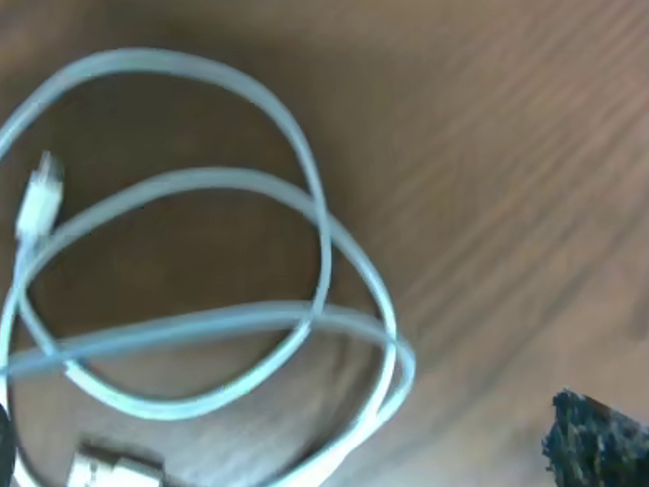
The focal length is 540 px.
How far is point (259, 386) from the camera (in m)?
0.161
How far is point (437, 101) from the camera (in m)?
0.169
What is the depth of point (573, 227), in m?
0.169
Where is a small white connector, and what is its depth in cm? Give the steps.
Position in the image: (42, 199)
Endpoints: (30, 240), (54, 155)
Span in the image = √((54 − 30)² + (240 − 155)²) = 88 px
Actual span ≈ 2.6 cm
Depth = focal length × actual span ÷ span in the image = 540 × 2.6 ÷ 88 = 16.0 cm
